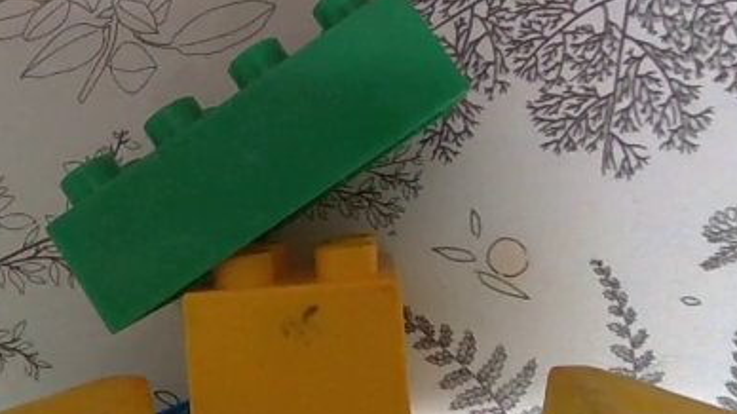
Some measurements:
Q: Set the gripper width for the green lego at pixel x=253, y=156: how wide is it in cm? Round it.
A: 2
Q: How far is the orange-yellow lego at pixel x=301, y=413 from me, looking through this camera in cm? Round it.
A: 10
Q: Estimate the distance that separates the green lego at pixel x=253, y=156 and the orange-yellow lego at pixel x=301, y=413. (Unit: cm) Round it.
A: 4
